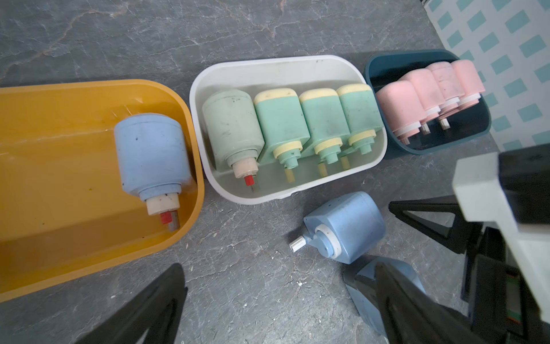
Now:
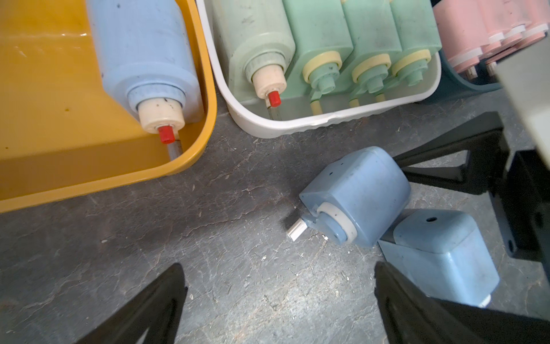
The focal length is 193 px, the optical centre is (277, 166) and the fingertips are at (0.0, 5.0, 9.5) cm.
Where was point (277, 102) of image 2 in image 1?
[251, 182]
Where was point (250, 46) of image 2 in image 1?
[228, 149]
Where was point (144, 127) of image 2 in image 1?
[150, 214]
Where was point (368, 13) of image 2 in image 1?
[320, 109]
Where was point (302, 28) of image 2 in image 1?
[270, 127]
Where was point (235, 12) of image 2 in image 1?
[217, 127]
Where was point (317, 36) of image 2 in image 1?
[280, 133]
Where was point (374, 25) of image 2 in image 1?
[325, 118]
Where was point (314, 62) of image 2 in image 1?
[280, 149]
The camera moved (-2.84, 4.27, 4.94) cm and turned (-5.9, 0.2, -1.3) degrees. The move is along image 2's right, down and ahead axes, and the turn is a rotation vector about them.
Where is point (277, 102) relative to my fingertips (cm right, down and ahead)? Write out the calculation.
Same point in image 1: (251, 182)
Lens distortion: small
Without the rotation = (251, 182) rotated by (5.9, -0.2, 1.3) degrees = (250, 161)
Disparity in y = 161 - 102 = 59 px
Pixels from centre = 161 - 166 = -5 px
Depth = (focal length × move down - pixels from centre × move ahead) / disparity = (193 × 4.27 - (-5) × 4.94) / 59 = (824.11 - (-24.7)) / 59 = 848.81 / 59 = 14.4 cm
Right of the camera ≈ 0.0 cm
Down from the camera ≈ -4.5 cm
Offset = (right, down, depth) - fingertips = (0.0, -4.5, 14.4) - (0.0, 5.0, 9.5) = (0.0, -9.5, 4.9) cm
Is that point where the fingertips would close? no
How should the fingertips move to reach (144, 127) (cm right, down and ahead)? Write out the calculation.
Same point in image 1: (150, 214)
Lens distortion: small, but non-square pixels can throw off triangulation
Estimated depth ≈ 12.2 cm
Right of the camera ≈ -8.5 cm
Down from the camera ≈ -2.3 cm
Offset = (right, down, depth) - fingertips = (-8.5, -2.3, 12.2) - (0.0, 5.0, 9.5) = (-8.5, -7.3, 2.7) cm
Is that point where the fingertips would close? no
